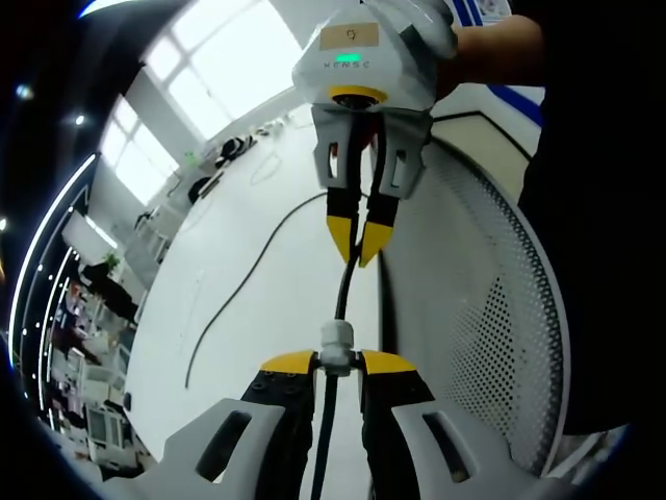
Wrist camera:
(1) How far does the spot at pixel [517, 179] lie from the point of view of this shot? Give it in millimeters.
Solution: approximately 1106 mm
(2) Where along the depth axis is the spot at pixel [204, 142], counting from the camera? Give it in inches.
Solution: approximately 87.3 in
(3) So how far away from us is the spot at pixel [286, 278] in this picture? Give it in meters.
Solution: approximately 0.461 m
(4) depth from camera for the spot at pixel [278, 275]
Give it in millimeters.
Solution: approximately 477 mm
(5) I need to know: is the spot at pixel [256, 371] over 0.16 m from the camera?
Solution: yes
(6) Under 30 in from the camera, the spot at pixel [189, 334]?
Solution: yes
